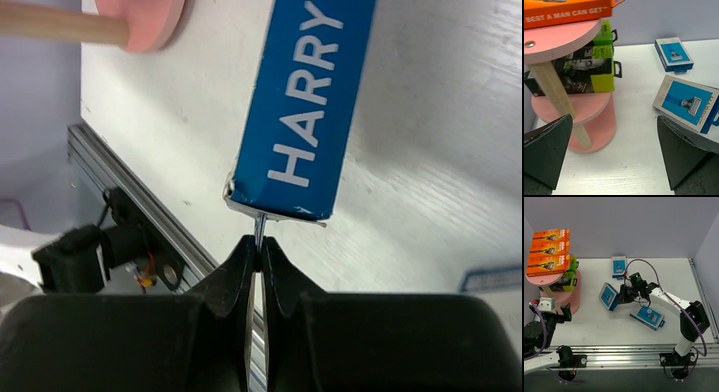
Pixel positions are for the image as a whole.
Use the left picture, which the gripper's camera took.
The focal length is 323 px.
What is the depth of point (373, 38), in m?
0.219
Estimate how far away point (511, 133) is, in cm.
18.2
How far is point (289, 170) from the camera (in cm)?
10.7
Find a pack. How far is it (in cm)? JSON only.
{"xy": [306, 114], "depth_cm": 11.0}
